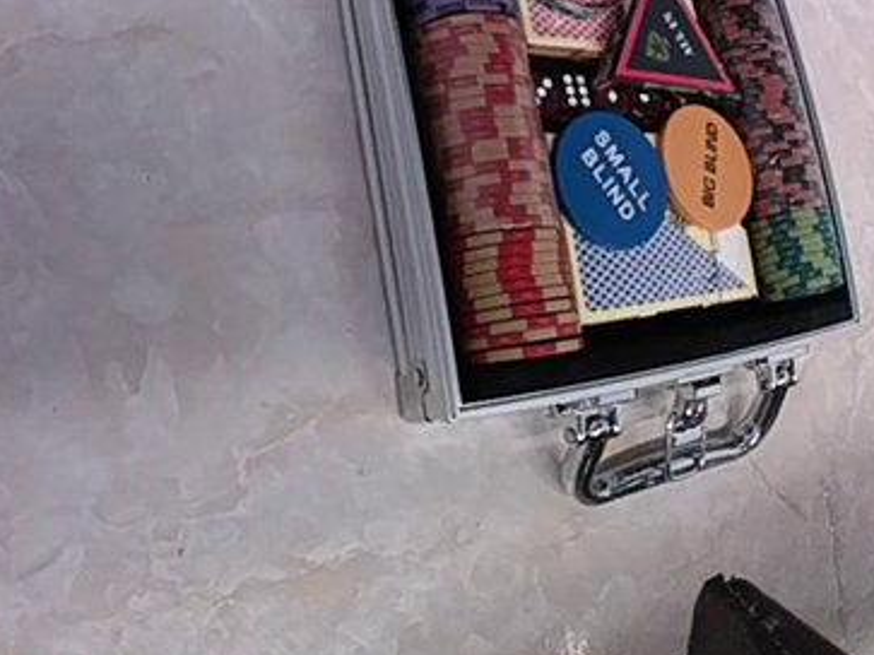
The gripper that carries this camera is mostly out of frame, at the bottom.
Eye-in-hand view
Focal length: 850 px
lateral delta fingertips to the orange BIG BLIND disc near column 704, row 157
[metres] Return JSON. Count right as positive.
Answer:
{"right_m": 0.140}
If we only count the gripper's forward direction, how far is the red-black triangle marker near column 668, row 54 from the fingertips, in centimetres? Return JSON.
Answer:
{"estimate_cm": 22.7}
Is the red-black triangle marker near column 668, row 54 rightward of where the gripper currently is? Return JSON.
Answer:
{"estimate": true}
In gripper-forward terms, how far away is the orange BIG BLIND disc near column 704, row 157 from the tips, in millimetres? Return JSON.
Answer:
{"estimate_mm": 212}
